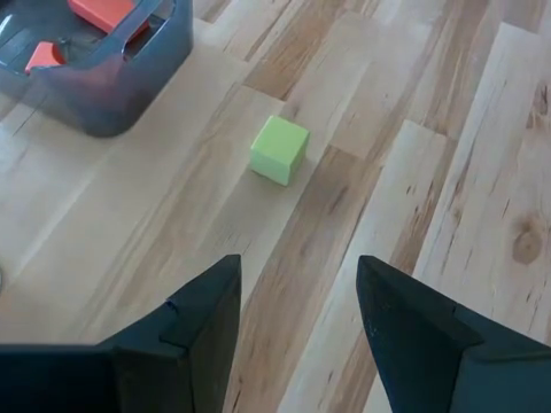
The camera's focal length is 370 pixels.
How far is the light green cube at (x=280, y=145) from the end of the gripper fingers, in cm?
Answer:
14.2 cm
